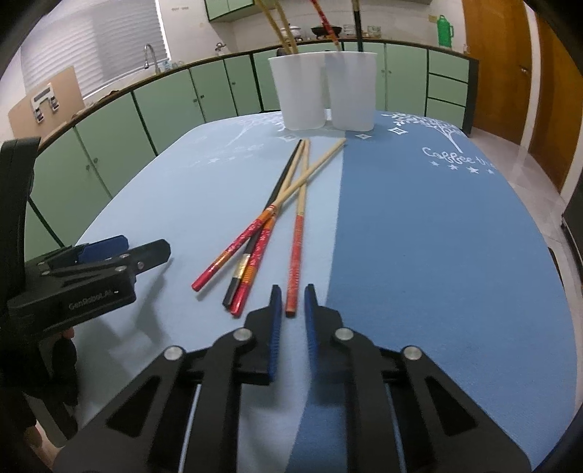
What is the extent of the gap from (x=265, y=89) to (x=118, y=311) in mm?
2468

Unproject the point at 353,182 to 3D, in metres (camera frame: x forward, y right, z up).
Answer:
(0.204, 0.058, 0.053)

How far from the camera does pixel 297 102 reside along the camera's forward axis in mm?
285

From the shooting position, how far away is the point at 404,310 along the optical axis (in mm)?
113

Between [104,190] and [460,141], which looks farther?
[104,190]

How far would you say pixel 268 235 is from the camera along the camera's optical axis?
167mm

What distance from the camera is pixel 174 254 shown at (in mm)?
173

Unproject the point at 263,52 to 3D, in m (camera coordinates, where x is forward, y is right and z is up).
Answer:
(1.645, -0.292, 1.853)

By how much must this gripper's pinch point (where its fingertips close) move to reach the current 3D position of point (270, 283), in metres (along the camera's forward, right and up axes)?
(0.011, -0.015, 0.007)

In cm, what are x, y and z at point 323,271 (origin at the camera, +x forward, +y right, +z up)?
(14.1, 2.0, -2.2)

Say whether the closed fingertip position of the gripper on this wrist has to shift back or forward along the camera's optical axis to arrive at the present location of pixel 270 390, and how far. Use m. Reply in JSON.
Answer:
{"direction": "back", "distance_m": 0.035}

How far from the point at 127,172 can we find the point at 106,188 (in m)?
0.184

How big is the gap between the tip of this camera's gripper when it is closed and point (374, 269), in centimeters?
5.5

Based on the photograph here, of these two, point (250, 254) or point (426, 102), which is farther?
point (426, 102)

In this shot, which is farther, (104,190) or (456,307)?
(104,190)

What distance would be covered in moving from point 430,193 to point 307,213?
12.0 centimetres

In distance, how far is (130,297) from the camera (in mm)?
94

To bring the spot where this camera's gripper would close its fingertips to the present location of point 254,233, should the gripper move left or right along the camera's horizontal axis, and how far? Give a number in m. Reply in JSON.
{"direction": "left", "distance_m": 0.029}

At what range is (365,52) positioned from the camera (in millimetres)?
202

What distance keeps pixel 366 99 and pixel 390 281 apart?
0.259m

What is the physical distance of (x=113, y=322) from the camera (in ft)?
0.425

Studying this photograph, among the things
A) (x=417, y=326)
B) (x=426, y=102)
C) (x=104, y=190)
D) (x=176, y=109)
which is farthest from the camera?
(x=426, y=102)

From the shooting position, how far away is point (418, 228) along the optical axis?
153 mm

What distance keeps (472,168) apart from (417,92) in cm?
187.4

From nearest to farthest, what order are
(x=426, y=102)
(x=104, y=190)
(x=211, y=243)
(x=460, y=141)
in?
(x=211, y=243) < (x=460, y=141) < (x=104, y=190) < (x=426, y=102)

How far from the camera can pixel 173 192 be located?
0.813 feet

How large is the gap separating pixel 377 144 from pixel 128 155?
1.463m
